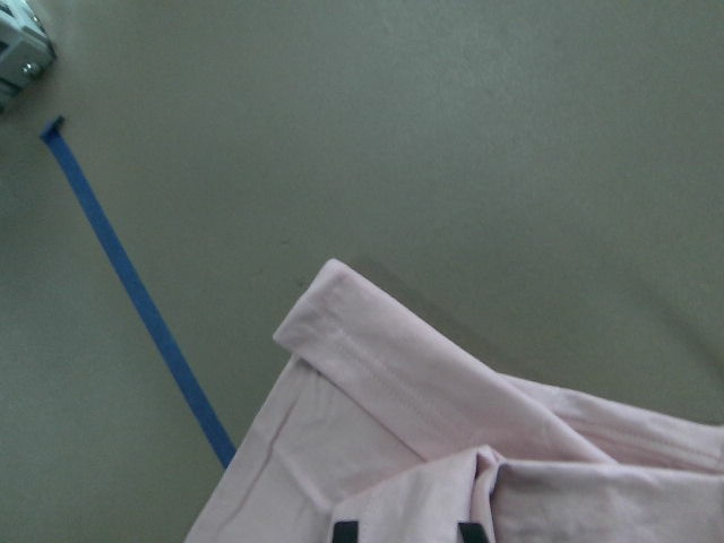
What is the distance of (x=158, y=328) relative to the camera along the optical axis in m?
0.259

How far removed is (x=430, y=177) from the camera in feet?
0.754

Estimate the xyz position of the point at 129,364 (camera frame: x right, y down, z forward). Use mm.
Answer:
(-117, 48, 262)

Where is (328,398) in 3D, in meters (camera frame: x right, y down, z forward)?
(-0.015, 0.057, 0.232)

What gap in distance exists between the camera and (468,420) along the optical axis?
0.210 meters

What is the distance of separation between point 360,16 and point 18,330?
24.3 centimetres

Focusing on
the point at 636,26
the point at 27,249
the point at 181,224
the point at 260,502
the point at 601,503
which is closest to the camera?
the point at 601,503

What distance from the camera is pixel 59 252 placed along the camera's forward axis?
281mm

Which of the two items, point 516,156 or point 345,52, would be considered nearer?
point 516,156

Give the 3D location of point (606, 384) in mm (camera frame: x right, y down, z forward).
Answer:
(94, 44, 202)

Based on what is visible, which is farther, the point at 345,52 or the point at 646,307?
the point at 345,52

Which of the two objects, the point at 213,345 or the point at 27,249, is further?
the point at 27,249

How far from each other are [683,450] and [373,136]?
0.176 m

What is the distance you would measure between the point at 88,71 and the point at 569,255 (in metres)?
0.267

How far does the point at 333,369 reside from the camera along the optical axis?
0.756ft

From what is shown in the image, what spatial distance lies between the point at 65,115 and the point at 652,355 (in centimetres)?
31.3

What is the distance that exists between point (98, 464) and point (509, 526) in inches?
7.77

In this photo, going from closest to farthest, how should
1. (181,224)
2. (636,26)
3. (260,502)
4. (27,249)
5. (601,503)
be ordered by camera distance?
(601,503), (636,26), (260,502), (181,224), (27,249)

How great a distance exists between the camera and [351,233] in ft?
0.778

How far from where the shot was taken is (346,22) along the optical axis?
0.248 m

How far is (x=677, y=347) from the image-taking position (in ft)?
0.647

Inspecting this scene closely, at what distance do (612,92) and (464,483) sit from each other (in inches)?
6.56

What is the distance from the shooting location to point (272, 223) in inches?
9.78
